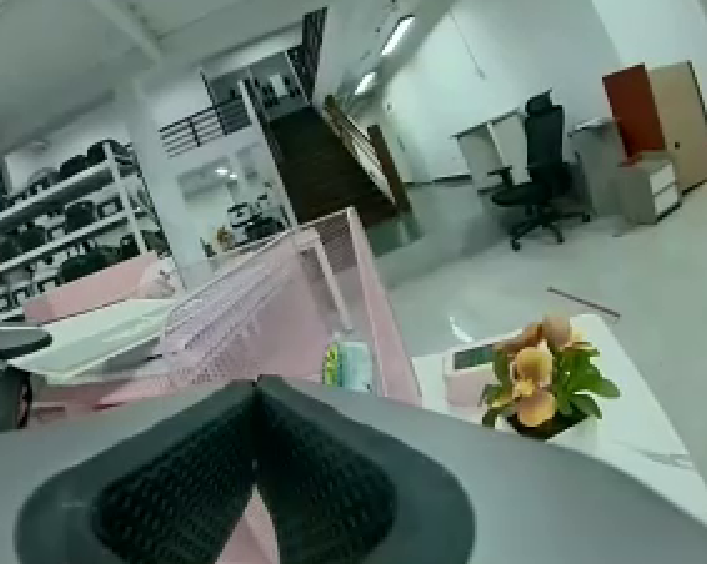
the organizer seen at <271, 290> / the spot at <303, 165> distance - 522 cm
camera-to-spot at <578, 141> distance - 286 cm
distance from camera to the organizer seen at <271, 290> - 39 cm
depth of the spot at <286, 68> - 472 cm
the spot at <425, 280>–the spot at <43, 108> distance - 378 cm
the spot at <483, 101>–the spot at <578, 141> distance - 150 cm
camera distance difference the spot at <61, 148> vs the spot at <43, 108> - 98 cm
